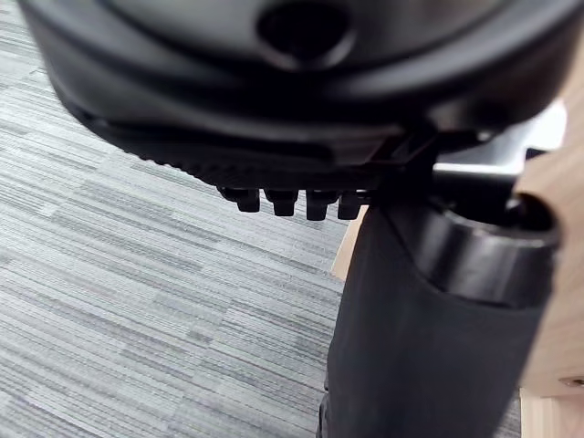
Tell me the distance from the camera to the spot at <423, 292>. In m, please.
0.048 m.
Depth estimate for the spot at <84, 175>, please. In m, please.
0.677 m.
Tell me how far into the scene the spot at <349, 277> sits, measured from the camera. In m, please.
0.074 m.
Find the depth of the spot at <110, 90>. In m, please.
0.044 m.
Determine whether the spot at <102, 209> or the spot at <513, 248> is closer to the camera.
The spot at <513, 248>.
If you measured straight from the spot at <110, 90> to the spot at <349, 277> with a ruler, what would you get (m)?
0.064 m.
